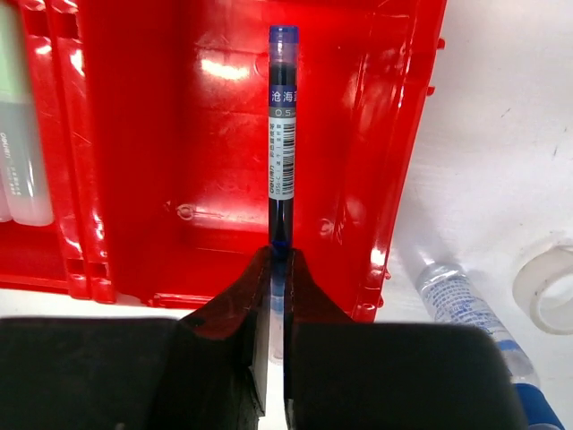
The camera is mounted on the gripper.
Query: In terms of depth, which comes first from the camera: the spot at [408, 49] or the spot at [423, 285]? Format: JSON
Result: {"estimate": "spot at [408, 49]"}
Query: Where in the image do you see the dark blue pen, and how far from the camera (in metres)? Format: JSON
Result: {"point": [281, 134], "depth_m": 0.123}
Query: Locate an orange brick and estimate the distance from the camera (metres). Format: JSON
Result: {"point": null, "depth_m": null}
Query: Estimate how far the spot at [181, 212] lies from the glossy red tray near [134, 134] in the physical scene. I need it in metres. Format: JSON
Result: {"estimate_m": 0.070}
